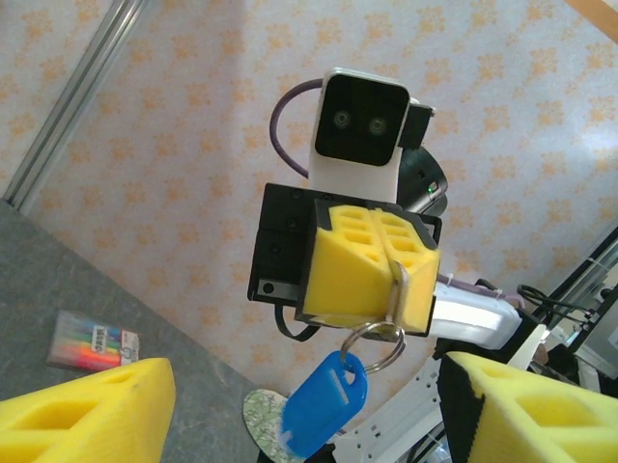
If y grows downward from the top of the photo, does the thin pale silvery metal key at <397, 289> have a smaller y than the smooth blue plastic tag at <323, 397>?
yes

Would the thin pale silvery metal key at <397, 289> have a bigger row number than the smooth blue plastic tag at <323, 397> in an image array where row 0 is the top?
no

